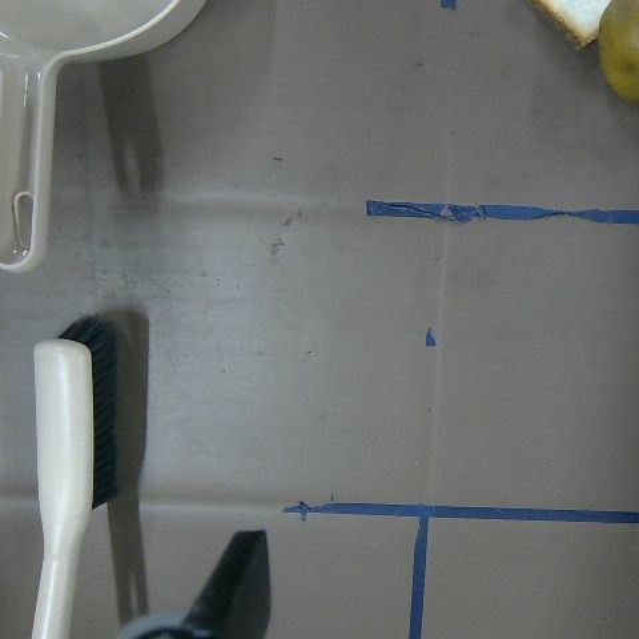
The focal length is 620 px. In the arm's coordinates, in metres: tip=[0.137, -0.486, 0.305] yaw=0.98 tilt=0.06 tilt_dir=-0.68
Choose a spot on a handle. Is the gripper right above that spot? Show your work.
Handle: at (21, 165)
Spot straight below the gripper: (426, 332)
Error right in the image ≈ -0.241 m
Error up in the image ≈ 0.121 m
Image right, in the arm's axes = (cos(yaw), sin(yaw)) = (cos(0.98), sin(0.98)) = (0.557, 0.830)
Image up, in the arm's axes = (-sin(yaw), cos(yaw)) = (-0.830, 0.557)
Move = error right × image right + error up × image up = -0.241 × (0.557, 0.830) + 0.121 × (-0.830, 0.557) = (-0.235, -0.133) m
New position = tip + move = (0.137, -0.486) + (-0.235, -0.133) = (-0.098, -0.619) m
Length of the move = √((-0.235)² + (-0.133)²) = 0.270 m
Lined up (within 0.02 m)? 0.270 ≥ 0.02, so no
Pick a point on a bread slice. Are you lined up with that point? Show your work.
Bread slice: at (581, 23)
Spot straight below the gripper: (426, 332)
Error right in the image ≈ 0.105 m
Error up in the image ≈ 0.211 m
Image right, in the arm's axes = (cos(yaw), sin(yaw)) = (cos(0.98), sin(0.98)) = (0.557, 0.830)
Image up, in the arm's axes = (-sin(yaw), cos(yaw)) = (-0.830, 0.557)
Move = error right × image right + error up × image up = 0.105 × (0.557, 0.830) + 0.211 × (-0.830, 0.557) = (-0.117, 0.205) m
New position = tip + move = (0.137, -0.486) + (-0.117, 0.205) = (0.020, -0.281) m
Length of the move = √((-0.117)² + 0.205²) = 0.236 m
Lined up (within 0.02 m)? 0.236 ≥ 0.02, so no
